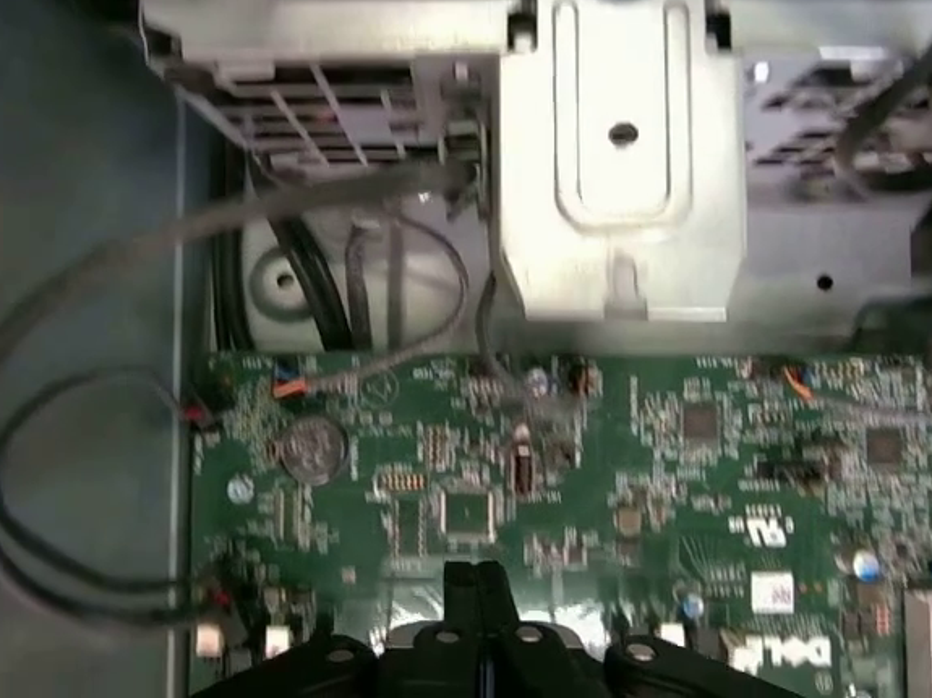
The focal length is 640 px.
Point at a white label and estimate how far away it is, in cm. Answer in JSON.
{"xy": [770, 585], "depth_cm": 20.0}
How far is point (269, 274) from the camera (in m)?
0.222
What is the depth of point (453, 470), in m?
0.203
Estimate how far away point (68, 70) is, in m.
0.145
